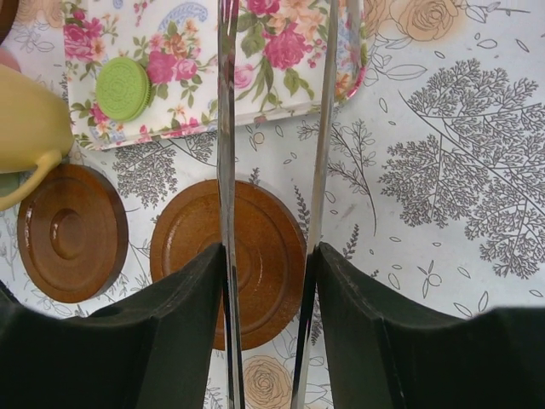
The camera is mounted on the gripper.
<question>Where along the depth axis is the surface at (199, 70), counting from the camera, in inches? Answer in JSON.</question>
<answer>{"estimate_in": 8.8}</answer>
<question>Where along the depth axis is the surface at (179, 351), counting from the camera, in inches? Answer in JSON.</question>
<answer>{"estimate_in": 3.1}</answer>
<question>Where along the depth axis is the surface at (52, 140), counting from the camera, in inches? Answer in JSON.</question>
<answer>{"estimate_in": 9.7}</answer>
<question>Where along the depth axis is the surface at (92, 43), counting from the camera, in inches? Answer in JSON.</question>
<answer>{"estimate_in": 9.9}</answer>
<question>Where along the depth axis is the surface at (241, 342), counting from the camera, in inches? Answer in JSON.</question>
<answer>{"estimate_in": 8.2}</answer>
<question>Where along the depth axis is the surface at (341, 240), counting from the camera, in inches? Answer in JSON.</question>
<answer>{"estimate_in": 7.8}</answer>
